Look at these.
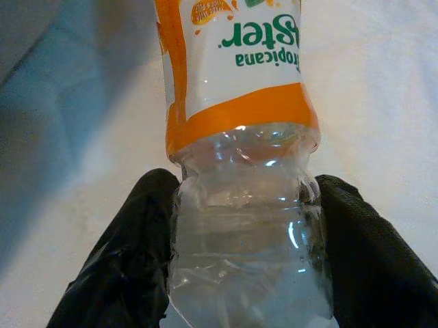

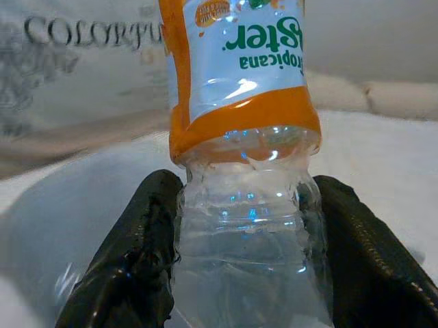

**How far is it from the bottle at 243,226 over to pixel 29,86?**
74.0 centimetres

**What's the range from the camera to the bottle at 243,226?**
7.4 centimetres

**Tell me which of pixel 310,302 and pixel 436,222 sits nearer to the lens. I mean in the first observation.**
pixel 310,302

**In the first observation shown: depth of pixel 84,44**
13.6 centimetres

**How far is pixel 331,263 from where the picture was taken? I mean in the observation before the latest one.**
7.6 centimetres

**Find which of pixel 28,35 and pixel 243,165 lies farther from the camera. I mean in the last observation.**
pixel 28,35

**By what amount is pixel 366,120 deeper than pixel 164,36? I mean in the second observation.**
80.1 centimetres

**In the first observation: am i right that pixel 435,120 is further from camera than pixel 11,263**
yep

